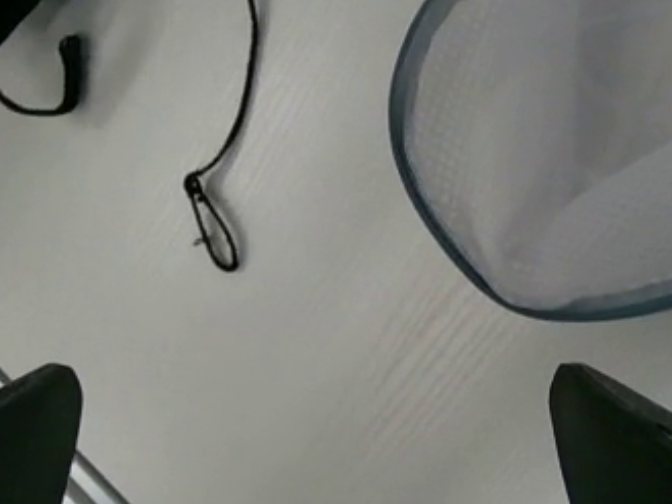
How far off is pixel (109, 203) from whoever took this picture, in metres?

0.414 m

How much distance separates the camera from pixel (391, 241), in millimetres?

350 mm

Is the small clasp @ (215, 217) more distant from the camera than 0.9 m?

No

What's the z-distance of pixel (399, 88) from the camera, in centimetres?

26.1 cm

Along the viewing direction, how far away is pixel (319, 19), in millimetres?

362 mm

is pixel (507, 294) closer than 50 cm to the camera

Yes

